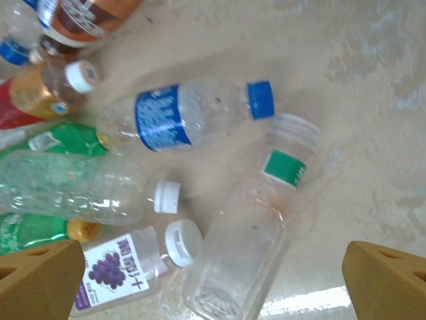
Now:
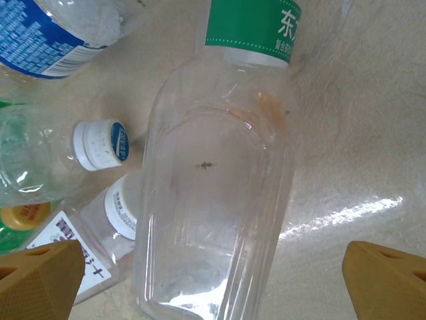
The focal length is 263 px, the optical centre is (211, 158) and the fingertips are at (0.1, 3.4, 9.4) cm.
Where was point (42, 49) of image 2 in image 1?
[168, 140]
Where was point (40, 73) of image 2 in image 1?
[153, 148]
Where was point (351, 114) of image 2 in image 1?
[320, 218]
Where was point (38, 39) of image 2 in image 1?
[170, 137]
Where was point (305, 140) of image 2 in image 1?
[295, 226]
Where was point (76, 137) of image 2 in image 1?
[157, 188]
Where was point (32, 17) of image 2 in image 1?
[176, 129]
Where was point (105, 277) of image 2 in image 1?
[142, 288]
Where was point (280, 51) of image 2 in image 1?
[295, 183]
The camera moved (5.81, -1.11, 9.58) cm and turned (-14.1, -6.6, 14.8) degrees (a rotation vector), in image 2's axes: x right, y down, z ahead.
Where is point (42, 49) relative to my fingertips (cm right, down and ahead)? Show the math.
Match in image 1: (168, 140)
Lens distortion: small
With the camera's turn undone = (168, 140) rotated by (14.1, 6.6, -14.8) degrees = (186, 82)
Disparity in x = 186 - 42 = 144 px
Pixels from centre = 186 - 211 = -25 px
Depth = (focal length × move right - pixels from centre × move ahead) / disparity = (263 × 5.81 - (-25) × 9.58) / 144 = (1528.03 - (-239.5)) / 144 = 1767.53 / 144 = 12.3 cm
Right of the camera = (x - centre x) × depth / focal length = (42 - 211) × 12.3 / 263 = -7.9 cm
Down from the camera = (y - centre y) × depth / focal length = (49 - 158) × 12.3 / 263 = -5.1 cm
Offset = (right, down, depth) - fingertips = (-7.9, -5.1, 12.3) - (0.1, 3.4, 9.4) = (-8.0, -8.5, 2.9) cm
Is that point where the fingertips would close? no
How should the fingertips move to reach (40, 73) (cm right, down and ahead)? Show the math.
Match in image 1: (153, 148)
Lens distortion: small
With the camera's turn undone = (153, 148) rotated by (14.1, 6.6, -14.8) degrees = (173, 95)
Disparity in x = 173 - 40 = 133 px
Pixels from centre = 173 - 211 = -38 px
Depth = (focal length × move right - pixels from centre × move ahead) / disparity = (263 × 5.81 - (-38) × 9.58) / 133 = (1528.03 - (-364.04)) / 133 = 1892.07 / 133 = 14.2 cm
Right of the camera ≈ -9.4 cm
Down from the camera ≈ -4.6 cm
Offset = (right, down, depth) - fingertips = (-9.4, -4.6, 14.2) - (0.1, 3.4, 9.4) = (-9.5, -8.0, 4.8) cm
Is that point where the fingertips would close? no
